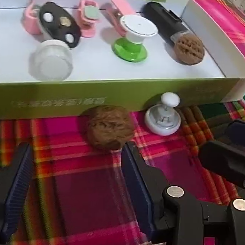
Prompt: If you measured from the camera, how much farther would the walnut at 189,49 be than the shallow green box at 63,102?
Response: 72 mm

Prompt: How far are the small white knob at 163,119 and the black cylinder at 166,21 from each other?
Response: 131 mm

Prompt: Which is closer to where the photo was taken from, the green-and-white knob at 133,39 or the small white knob at 163,119?
Response: the small white knob

Prompt: Is the surface at 102,143 or the black cylinder at 166,21 the nearer one?
Response: the surface at 102,143

Prompt: From where this photo was taken, how far away is the surface at 64,82?
Response: 121 mm

Prompt: How far into the scene is the surface at 141,44, counting from the camera?
Response: 201 mm

Prompt: What's the 3D distance the surface at 102,143 to the shallow green box at 63,102?
Response: 35 mm

